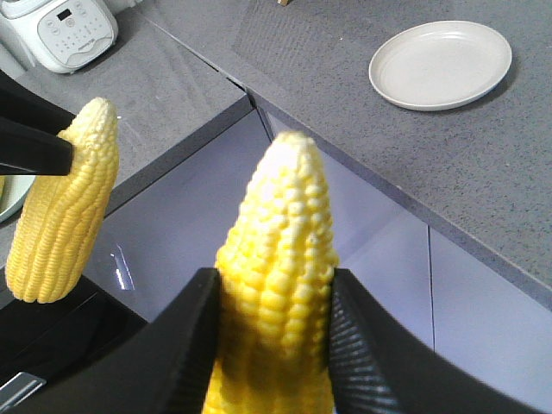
Does the white rice cooker at (60, 29) appear deeper in the image than the spot at pixel (423, 212)?
=> Yes
how far the white rice cooker at (60, 29) from the spot at pixel (276, 211)
[mm]
=> 1011 mm
Could you tell me how far apart the spot at pixel (494, 109) and the spot at pixel (314, 72) really are in mm?
=> 296 mm
Which has the lower depth value, the spot at pixel (348, 156) or the spot at pixel (276, 211)?
=> The spot at pixel (276, 211)
